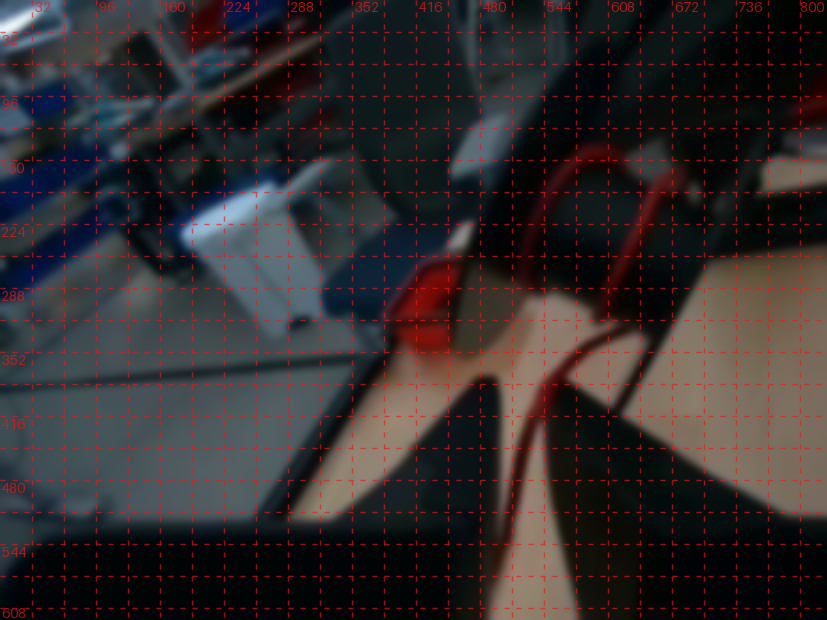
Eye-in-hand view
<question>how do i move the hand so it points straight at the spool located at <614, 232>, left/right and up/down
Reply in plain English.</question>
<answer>Along its own axes, the gripper should go toward the spool located at <614, 232> by 1.4 cm right and 3.4 cm up.</answer>
